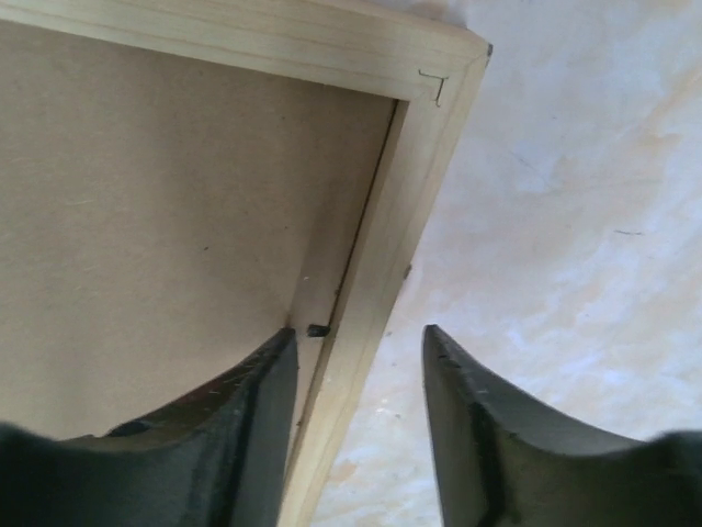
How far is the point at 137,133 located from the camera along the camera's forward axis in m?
0.11

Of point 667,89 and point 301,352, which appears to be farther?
point 301,352

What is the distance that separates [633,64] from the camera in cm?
12.4

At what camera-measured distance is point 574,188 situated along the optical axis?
14.7cm

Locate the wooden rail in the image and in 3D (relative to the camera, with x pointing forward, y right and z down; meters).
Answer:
(388, 264), at (0.143, 0.011, 0.000)

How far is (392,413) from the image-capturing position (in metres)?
0.20

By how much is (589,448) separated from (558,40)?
0.329 ft

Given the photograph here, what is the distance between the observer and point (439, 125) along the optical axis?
0.384 feet

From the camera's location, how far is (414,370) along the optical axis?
18.9 centimetres

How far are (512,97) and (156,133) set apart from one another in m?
0.09

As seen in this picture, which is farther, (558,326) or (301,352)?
(558,326)

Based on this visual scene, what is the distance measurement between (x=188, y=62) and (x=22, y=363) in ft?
0.35

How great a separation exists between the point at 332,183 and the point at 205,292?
5.1 centimetres

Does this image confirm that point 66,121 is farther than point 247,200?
No

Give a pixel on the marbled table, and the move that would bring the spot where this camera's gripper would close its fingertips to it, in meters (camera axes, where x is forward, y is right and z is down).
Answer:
[652,198], offset (0.007, 0.100, -0.044)

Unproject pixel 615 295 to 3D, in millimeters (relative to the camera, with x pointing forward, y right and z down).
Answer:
(185, 106, 13)

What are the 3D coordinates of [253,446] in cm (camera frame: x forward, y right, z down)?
(9.0, -1.8, 3.5)

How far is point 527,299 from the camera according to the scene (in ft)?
0.57

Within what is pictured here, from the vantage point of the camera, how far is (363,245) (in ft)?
0.45
